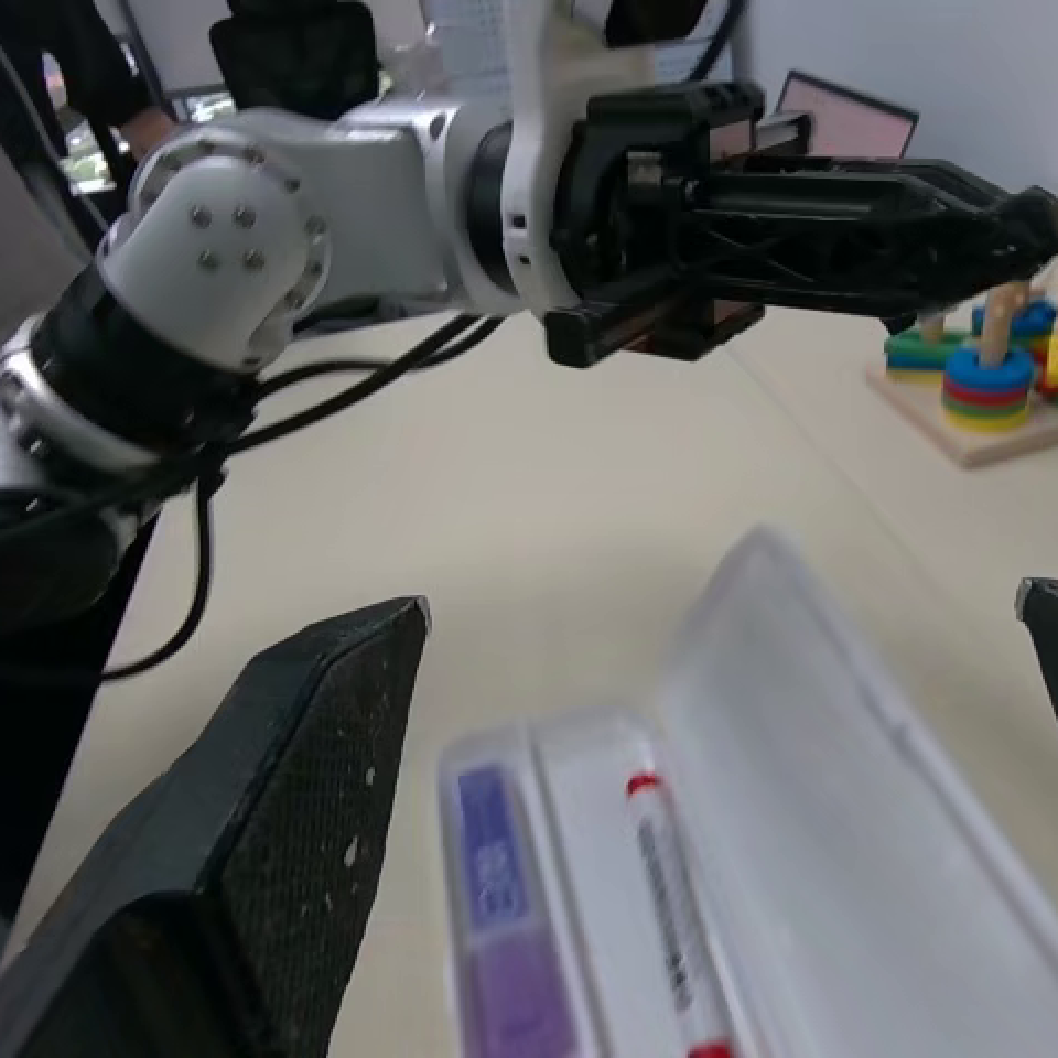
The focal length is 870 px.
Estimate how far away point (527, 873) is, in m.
0.308
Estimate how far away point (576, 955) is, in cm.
28.4
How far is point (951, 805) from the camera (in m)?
0.221
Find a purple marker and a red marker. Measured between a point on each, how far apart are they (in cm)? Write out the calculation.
Purple marker: at (519, 1012), depth ≈ 26.9 cm
Red marker: at (695, 990), depth ≈ 27.1 cm
Difference in the image plane ≈ 5.6 cm
Depth difference = 27.1 − 26.9 = 0.2 cm
Total distance = √(difference in the image plane² + depth difference²) = √(5.6² + 0.2²) = 5.6 cm
